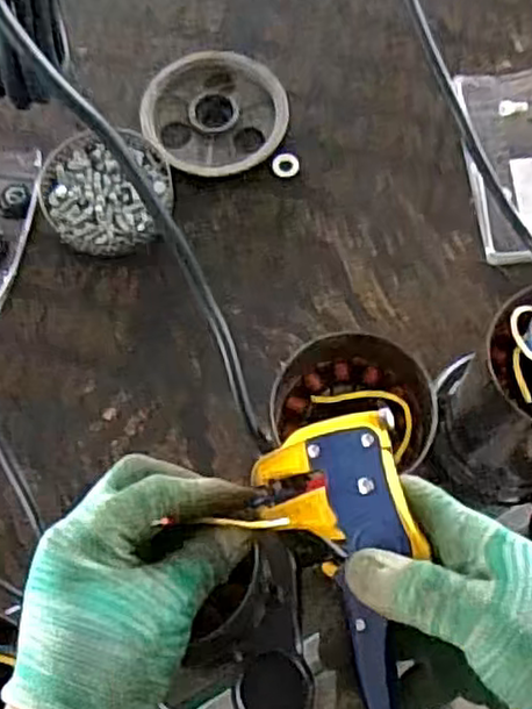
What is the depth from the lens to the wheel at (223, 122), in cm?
70.0
